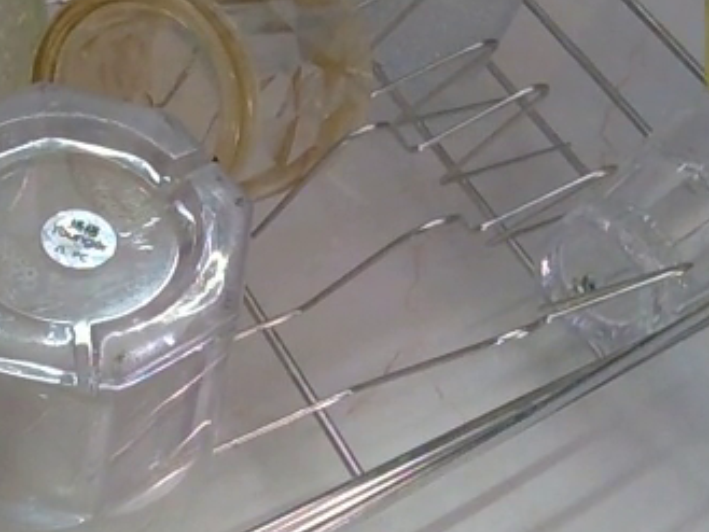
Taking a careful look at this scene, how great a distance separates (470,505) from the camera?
10.77 inches

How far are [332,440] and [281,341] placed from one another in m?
0.038

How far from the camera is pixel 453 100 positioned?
396mm

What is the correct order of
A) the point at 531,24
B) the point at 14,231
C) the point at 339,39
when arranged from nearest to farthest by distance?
the point at 14,231 → the point at 339,39 → the point at 531,24

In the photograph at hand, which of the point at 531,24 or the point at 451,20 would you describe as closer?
the point at 451,20

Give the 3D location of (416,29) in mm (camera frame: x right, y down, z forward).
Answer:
(24, -93, 349)

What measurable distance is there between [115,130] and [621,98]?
33.6cm

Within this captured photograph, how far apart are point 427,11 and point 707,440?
195 mm

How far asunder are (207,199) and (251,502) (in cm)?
11.8

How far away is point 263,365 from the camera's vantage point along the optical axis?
276mm

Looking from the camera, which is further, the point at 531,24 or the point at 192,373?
the point at 531,24

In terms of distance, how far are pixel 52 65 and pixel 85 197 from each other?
64mm

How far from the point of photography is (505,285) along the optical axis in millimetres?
339

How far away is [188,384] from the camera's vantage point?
0.546 ft

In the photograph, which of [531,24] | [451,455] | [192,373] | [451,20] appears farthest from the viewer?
[531,24]

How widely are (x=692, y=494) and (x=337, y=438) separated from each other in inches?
5.35

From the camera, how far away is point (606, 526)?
0.946 ft

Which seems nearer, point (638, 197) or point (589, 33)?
point (638, 197)

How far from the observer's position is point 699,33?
514mm

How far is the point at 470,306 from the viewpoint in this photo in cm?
32.5

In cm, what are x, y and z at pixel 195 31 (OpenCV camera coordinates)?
(-3.9, -5.6, 20.6)

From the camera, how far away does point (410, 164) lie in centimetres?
36.0

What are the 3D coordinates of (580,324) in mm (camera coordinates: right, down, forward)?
(82, 22, 323)
